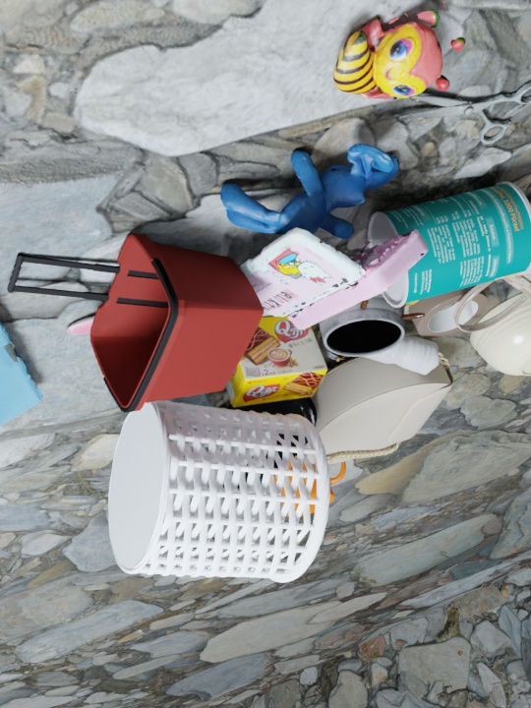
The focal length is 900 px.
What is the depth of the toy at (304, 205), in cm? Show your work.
Edge pixels: (221, 189), (398, 174)
Real size ~ 16.1 cm
Size in the image = sqrt((398 - 221)**2 + (189 - 174)**2) = 178 px
Distance from the camera = focal length * real size / size in the image = 900 * 16.1 / 178 = 81.4 cm
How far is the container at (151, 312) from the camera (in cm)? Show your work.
Edge pixels: (8, 289), (253, 289)
Real size ~ 22.8 cm
Size in the image = 253 - 8 = 245 px
Distance from the camera = focal length * real size / size in the image = 900 * 22.8 / 245 = 83.8 cm
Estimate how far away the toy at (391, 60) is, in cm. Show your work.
Edge pixels: (334, 81), (449, 81)
Real size ~ 9.2 cm
Size in the image = 449 - 334 = 115 px
Distance from the camera = focal length * real size / size in the image = 900 * 9.2 / 115 = 72.0 cm
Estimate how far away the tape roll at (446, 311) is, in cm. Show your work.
Edge pixels: (404, 319), (487, 297)
Real size ~ 10.7 cm
Size in the image = sqrt((487 - 404)**2 + (319 - 297)**2) = 86 px
Distance from the camera = focal length * real size / size in the image = 900 * 10.7 / 86 = 112.0 cm
